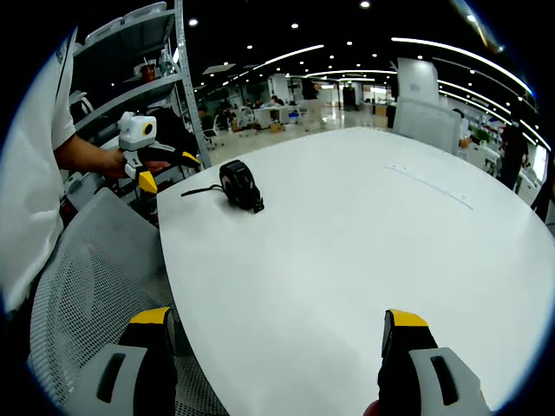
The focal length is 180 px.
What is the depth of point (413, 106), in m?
0.745
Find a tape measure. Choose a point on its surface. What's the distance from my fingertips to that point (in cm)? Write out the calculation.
Where the fingertips would meet: pixel (285, 302), depth ≈ 12.5 cm
Tape measure: pixel (240, 185), depth ≈ 32.5 cm
Ahead = object depth - fingertip depth = 32.5 - 12.5 = 20.0 cm
Right of the fingertips ≈ -7.6 cm
Down from the fingertips ≈ -12.3 cm
Distance = sqrt(ahead^2 + right^2 + down^2) = sqrt(20.0^2 + (-7.6)^2 + (-12.3)^2) = 24.7 cm
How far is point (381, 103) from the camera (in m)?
4.214
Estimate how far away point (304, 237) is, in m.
0.267
